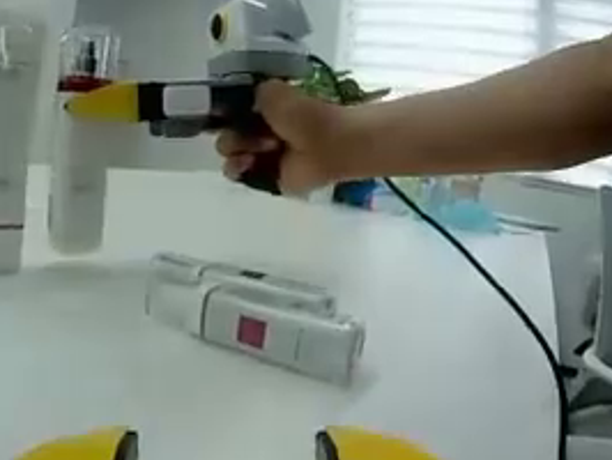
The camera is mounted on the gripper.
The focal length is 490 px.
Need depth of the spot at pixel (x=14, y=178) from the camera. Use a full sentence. The distance from the camera to the spot at pixel (x=14, y=178) is 285 millimetres.
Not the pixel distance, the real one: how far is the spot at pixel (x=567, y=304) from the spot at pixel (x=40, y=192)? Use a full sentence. The Euclidean distance from the spot at pixel (x=567, y=304) to the spot at pixel (x=40, y=192) measures 2373 millimetres.
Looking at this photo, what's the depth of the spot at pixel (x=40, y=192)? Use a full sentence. The photo places the spot at pixel (x=40, y=192) at a depth of 672 millimetres.
